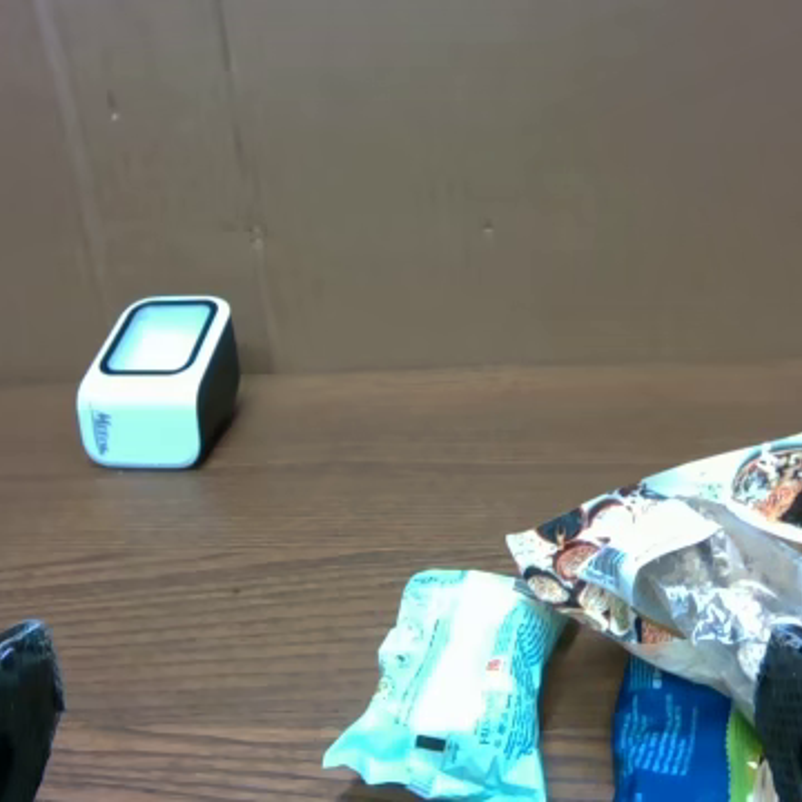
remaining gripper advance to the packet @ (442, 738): 0.110 metres.
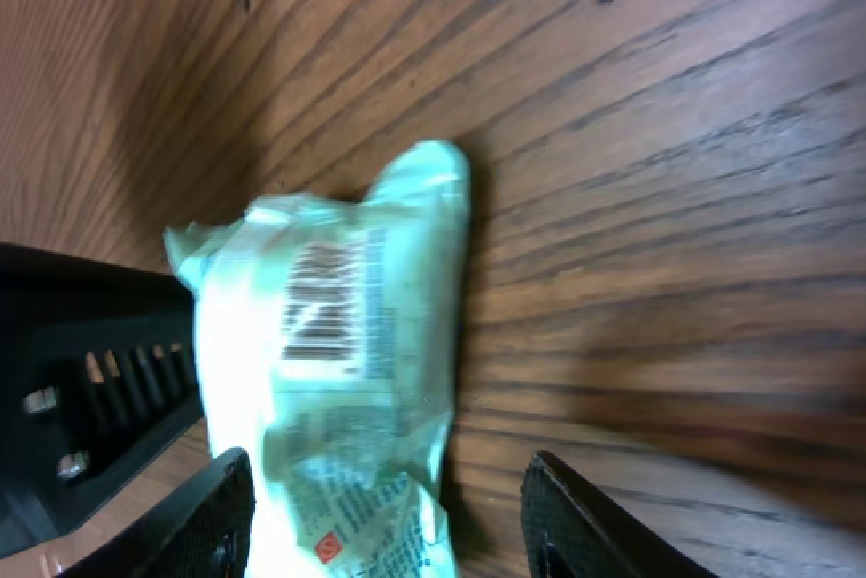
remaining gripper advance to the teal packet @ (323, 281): 0.019 metres.
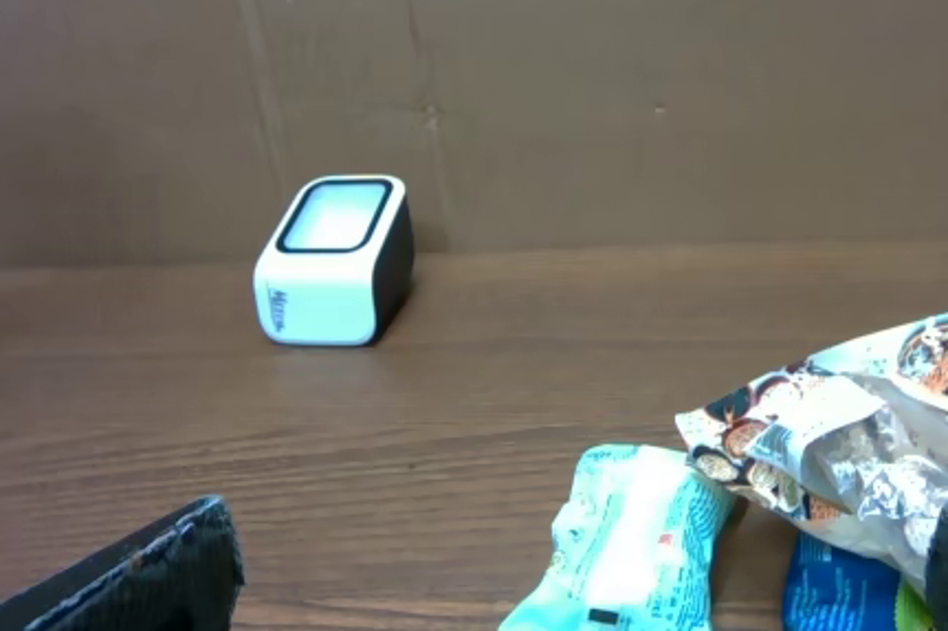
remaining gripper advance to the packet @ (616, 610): 0.111 metres.
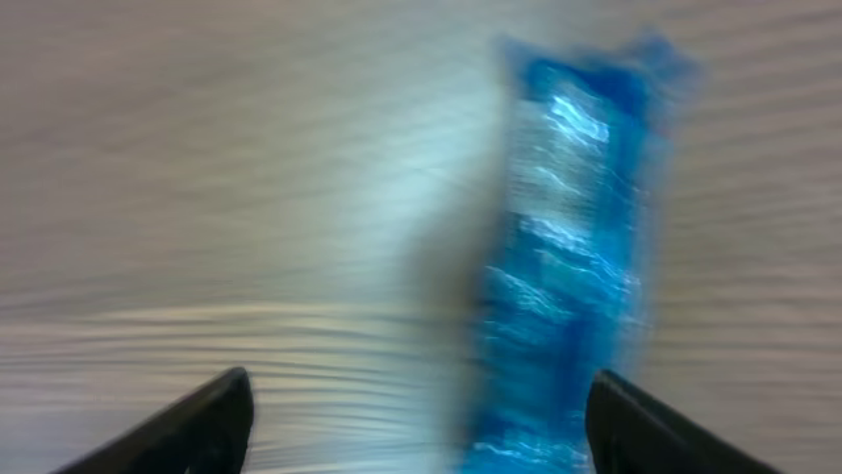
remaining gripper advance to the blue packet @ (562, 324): 0.082 metres.
